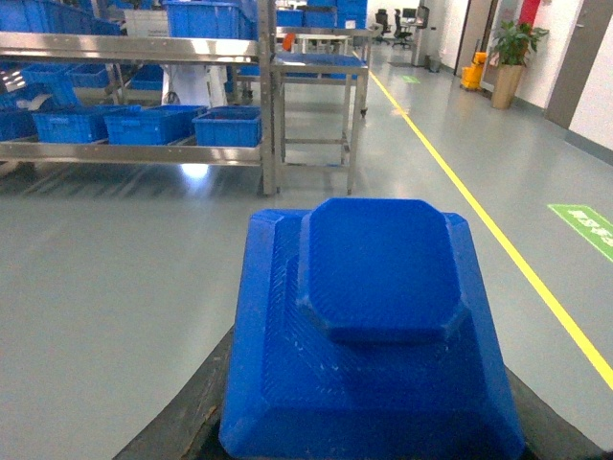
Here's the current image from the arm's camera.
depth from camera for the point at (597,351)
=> 144.1 centimeters.
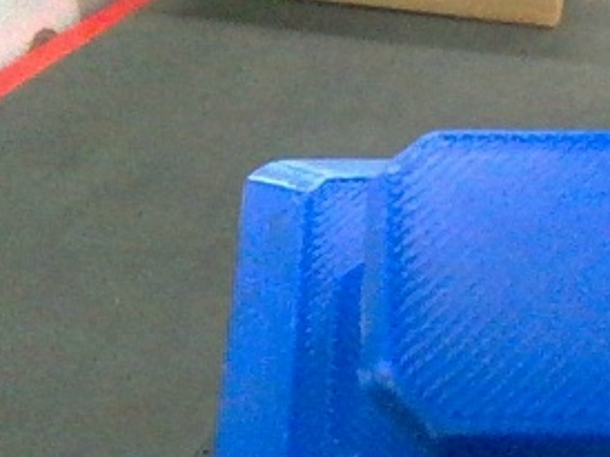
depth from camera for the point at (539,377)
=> 5.9 centimeters.
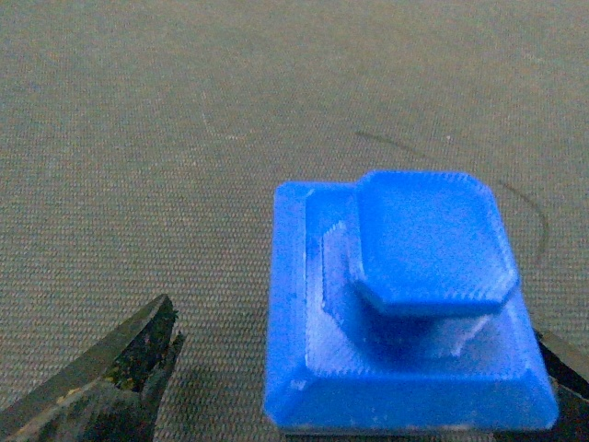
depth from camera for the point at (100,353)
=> 7.2 centimeters.
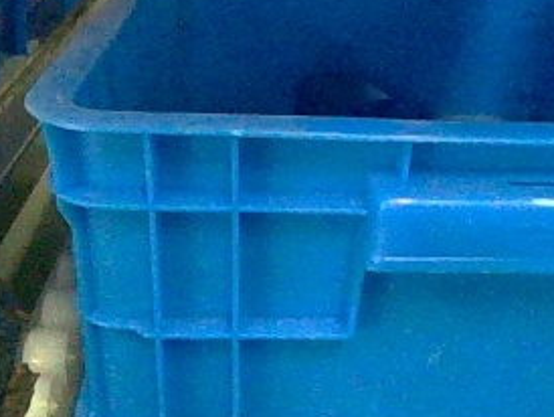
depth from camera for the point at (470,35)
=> 65.5 centimeters.
